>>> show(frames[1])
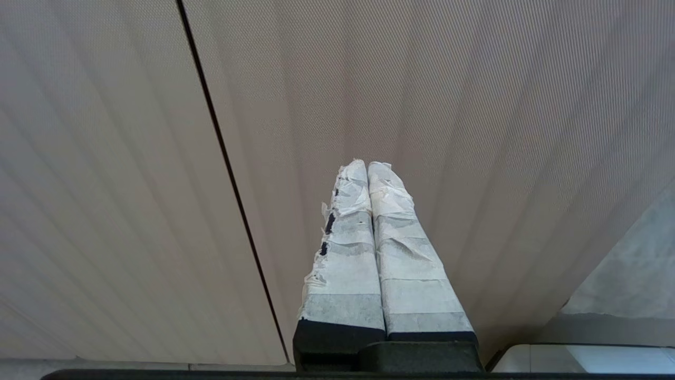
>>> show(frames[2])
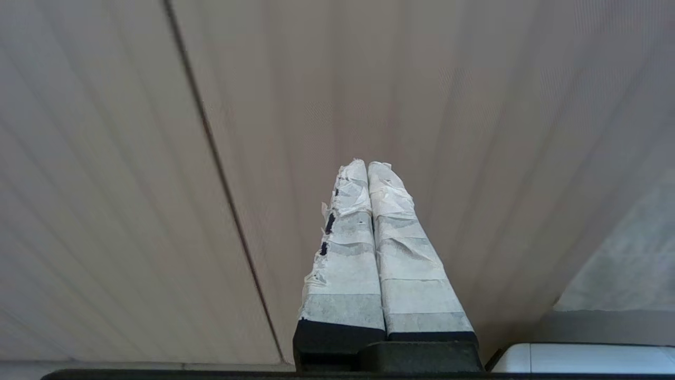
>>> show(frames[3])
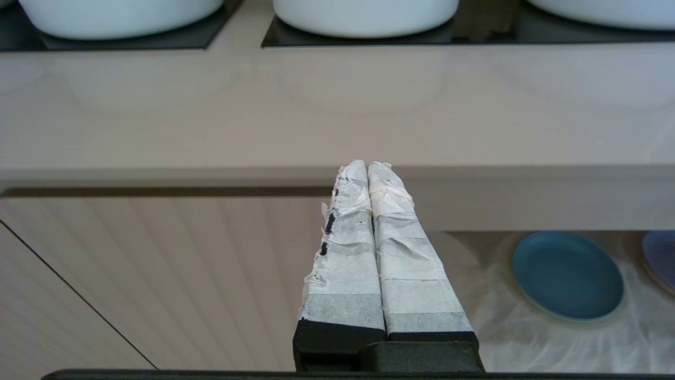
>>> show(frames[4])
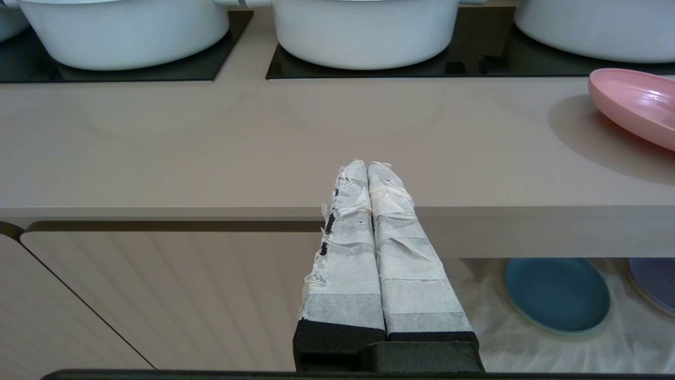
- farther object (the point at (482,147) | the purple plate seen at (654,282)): The purple plate seen at (654,282)
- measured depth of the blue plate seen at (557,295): 65.4 cm
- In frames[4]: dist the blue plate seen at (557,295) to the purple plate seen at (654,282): 17.2 cm
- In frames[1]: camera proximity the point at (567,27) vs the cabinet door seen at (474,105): The point at (567,27)
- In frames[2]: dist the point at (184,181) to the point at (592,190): 35.5 cm
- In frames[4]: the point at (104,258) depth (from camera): 35.5 cm
